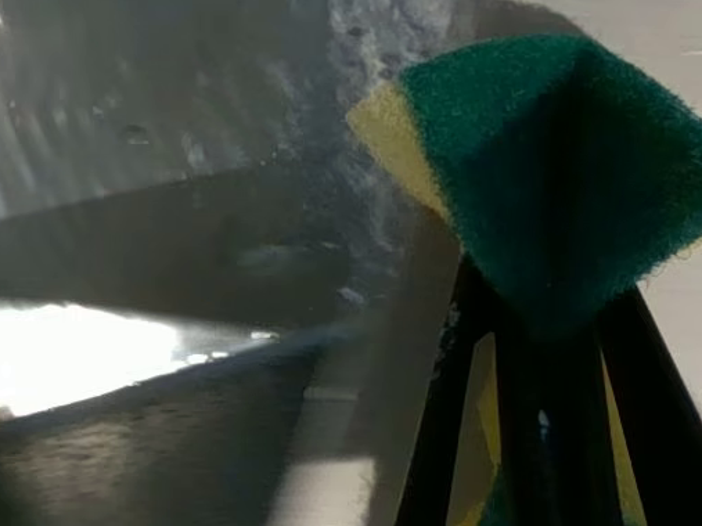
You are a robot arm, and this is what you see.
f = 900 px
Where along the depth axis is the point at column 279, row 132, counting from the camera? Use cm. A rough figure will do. 50 cm
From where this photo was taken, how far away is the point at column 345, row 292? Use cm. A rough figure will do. 54 cm
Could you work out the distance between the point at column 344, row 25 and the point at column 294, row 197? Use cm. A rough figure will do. 10 cm
